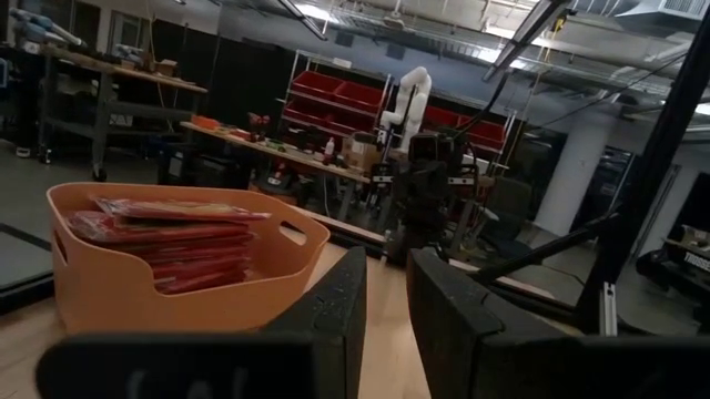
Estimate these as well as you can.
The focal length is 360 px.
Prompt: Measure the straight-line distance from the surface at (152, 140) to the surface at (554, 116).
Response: 3.90 metres.

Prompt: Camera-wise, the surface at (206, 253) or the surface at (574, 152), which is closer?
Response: The surface at (206, 253).

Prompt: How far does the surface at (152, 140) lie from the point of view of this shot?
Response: 3.24 metres.

